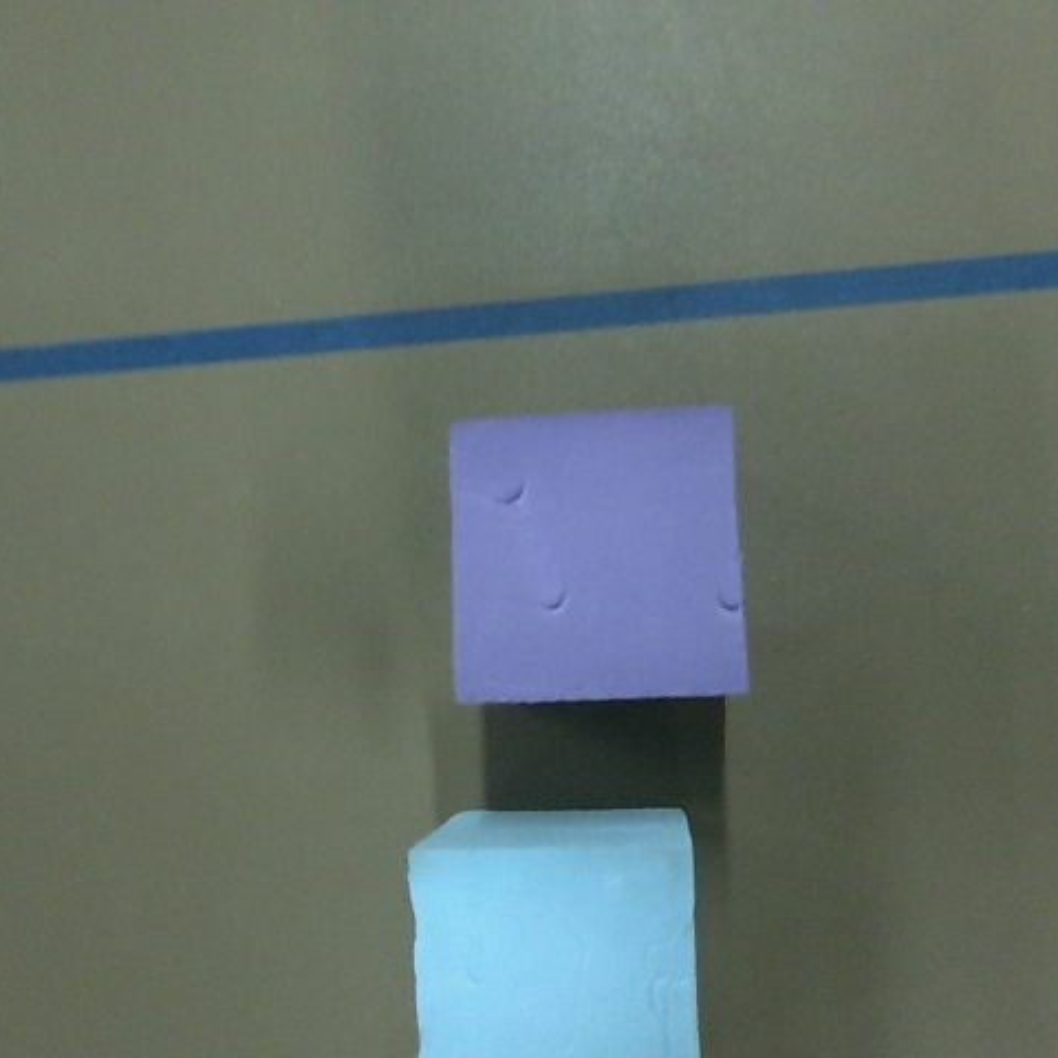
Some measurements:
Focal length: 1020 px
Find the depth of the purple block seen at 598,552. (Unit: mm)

Roughly 213 millimeters from the viewpoint.

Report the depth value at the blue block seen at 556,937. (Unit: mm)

Looks like 204 millimeters.

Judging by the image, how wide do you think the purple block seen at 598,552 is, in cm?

Approximately 6.0 centimeters.

